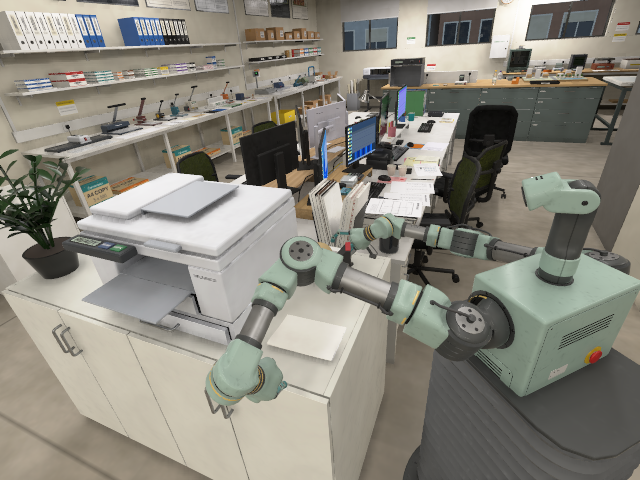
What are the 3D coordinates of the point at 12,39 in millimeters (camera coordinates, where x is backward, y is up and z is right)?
(-3228, 1888, -2895)

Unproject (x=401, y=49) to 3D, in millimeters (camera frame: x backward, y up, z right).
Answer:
(-8821, 4901, 2097)

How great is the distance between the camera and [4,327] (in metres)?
2.501

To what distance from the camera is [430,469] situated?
1.140 meters

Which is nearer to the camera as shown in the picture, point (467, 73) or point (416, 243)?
point (416, 243)

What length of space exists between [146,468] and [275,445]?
913 mm

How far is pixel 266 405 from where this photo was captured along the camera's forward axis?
0.997 m

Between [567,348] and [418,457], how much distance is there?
901 millimetres

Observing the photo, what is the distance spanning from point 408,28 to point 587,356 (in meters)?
9.703

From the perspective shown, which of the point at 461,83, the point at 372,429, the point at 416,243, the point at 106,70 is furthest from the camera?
the point at 461,83

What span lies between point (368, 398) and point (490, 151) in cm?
217.8

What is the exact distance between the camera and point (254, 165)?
6.542ft

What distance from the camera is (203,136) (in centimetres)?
601.3

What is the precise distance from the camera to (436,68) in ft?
28.606

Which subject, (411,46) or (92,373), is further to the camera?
(411,46)

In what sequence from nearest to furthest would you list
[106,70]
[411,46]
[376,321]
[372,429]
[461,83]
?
[376,321] → [372,429] → [106,70] → [461,83] → [411,46]

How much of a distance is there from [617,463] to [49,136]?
5.043m

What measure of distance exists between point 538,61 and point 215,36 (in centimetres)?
709.3

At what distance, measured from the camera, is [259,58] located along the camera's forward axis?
673.2 cm

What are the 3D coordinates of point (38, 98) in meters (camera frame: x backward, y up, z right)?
(-3.678, 1.518, -3.019)

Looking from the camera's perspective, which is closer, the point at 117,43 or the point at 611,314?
the point at 611,314

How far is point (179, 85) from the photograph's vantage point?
5374 millimetres

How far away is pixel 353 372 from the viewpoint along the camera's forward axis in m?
1.095
